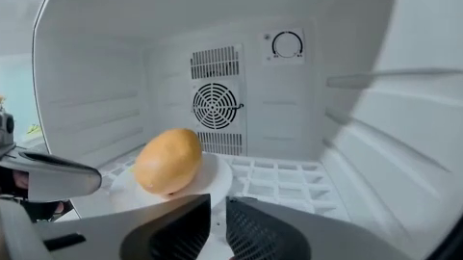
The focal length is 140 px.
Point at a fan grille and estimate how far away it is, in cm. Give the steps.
Pixel: (217, 104)
Edges: (198, 89), (231, 121)
Span in pixels = √((231 - 198)² + (121 - 89)²) = 46 px
True span ≈ 7.9 cm
Distance = focal length · true span / span in pixels = 140 · 7.9 / 46 = 24.0 cm
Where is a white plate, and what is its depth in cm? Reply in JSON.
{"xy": [214, 168], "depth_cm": 19.4}
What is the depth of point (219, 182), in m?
0.167
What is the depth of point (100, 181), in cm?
14.3
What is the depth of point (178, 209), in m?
0.079
